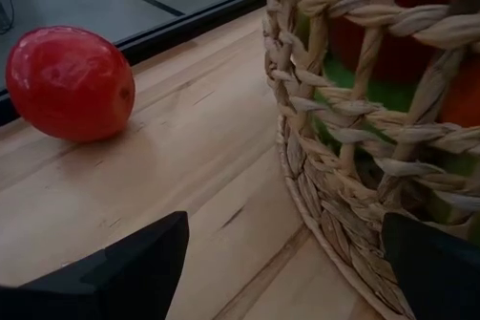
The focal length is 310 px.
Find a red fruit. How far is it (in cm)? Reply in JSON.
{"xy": [69, 77], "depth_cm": 19.2}
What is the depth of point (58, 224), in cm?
18.9
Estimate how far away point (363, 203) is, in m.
0.13
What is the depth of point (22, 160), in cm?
22.1
